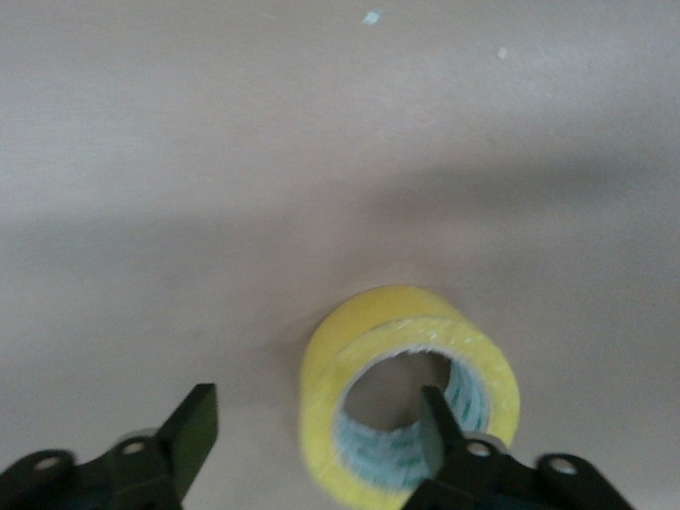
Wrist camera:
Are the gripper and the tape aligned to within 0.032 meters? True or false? False.
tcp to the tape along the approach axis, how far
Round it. 0.04 meters.
